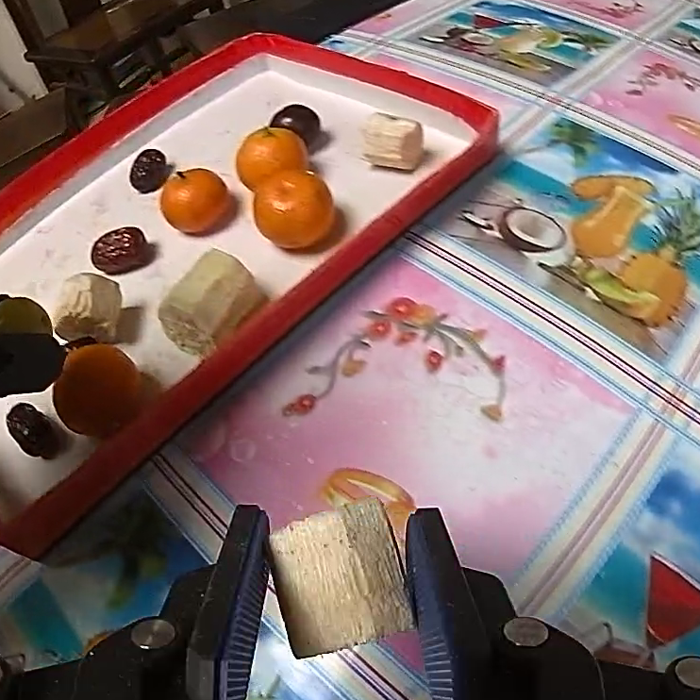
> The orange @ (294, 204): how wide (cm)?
Around 3.7 centimetres
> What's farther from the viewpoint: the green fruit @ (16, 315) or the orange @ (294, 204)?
The orange
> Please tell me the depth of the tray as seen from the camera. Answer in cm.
Around 31.2 centimetres
